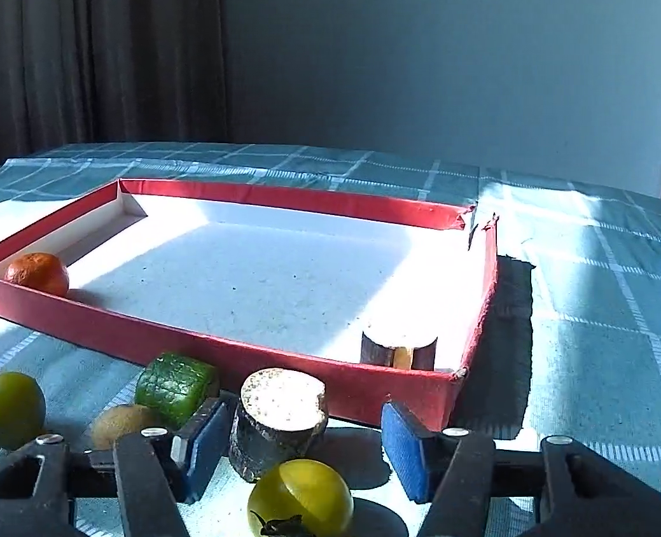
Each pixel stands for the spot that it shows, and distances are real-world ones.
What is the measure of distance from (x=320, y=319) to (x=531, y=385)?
0.122 metres

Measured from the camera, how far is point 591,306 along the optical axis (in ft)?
0.947

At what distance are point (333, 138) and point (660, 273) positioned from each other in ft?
3.370

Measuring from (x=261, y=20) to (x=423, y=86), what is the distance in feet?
1.708

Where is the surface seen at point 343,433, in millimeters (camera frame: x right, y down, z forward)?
(6, 70, 194)

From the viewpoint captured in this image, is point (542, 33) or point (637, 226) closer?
point (637, 226)

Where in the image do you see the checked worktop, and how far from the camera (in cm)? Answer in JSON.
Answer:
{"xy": [627, 380], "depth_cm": 21.9}

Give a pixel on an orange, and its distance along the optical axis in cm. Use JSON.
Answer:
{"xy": [37, 273], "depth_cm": 25.4}

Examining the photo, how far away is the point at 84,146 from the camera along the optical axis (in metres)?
0.756

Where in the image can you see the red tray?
(245, 339)

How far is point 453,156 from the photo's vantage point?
1122 mm

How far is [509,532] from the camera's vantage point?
0.142 metres

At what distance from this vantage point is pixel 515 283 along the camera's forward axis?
31.4 centimetres

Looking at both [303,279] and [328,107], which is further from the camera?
[328,107]

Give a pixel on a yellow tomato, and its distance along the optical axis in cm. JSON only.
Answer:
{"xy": [301, 498], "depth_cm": 13.1}

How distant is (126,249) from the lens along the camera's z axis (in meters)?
0.350

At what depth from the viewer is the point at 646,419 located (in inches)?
7.54

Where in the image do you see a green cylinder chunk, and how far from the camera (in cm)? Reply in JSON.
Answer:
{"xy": [172, 396], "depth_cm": 17.7}

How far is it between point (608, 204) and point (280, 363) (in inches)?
19.44

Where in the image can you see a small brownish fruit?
(121, 424)

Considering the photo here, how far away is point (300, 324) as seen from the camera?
0.876 ft

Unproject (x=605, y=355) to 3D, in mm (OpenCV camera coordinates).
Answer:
(159, 48, 238)
